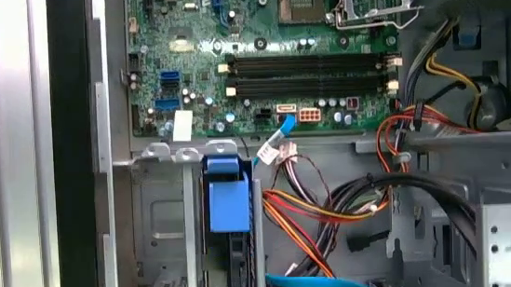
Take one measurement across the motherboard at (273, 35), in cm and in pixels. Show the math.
Actual size ≈ 24.2 cm
Edges: (127, 35), (396, 35)
Size in pixels = 396 − 127 = 269 px
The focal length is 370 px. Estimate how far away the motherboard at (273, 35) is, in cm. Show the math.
Distance = focal length × actual size ÷ size in pixels = 370 × 24.2 ÷ 269 = 33.3 cm
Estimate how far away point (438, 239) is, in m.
0.337
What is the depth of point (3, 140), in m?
0.353
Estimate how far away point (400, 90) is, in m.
0.335
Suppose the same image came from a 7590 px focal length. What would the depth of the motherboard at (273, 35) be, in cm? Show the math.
Distance = focal length × actual size ÷ size in pixels = 7590 × 24.2 ÷ 269 = 682.8 cm
